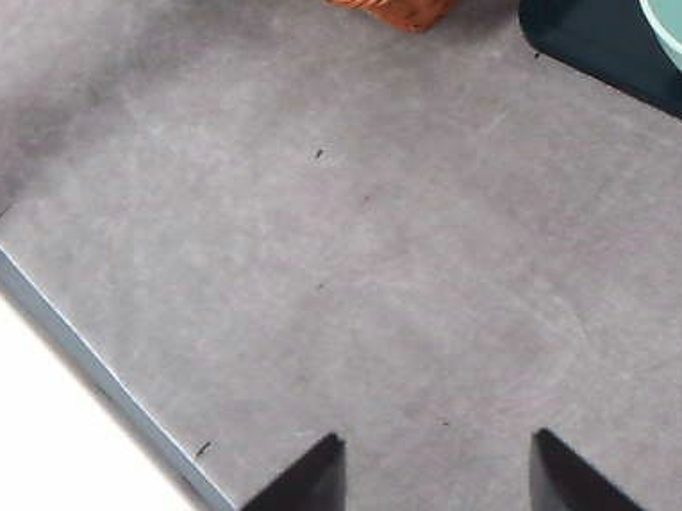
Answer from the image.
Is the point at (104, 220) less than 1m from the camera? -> yes
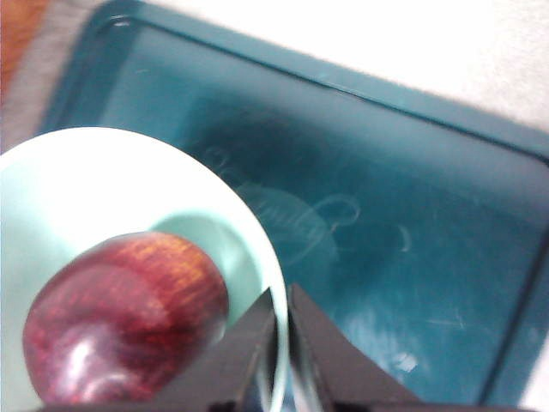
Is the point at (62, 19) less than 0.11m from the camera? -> no
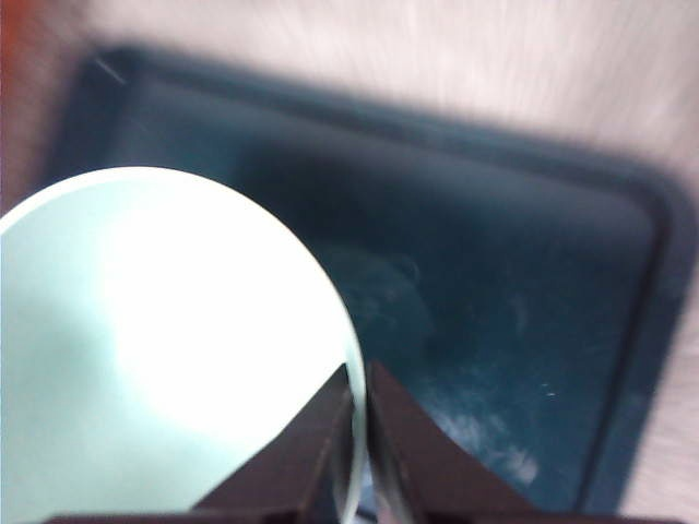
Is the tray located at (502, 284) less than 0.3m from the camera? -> yes
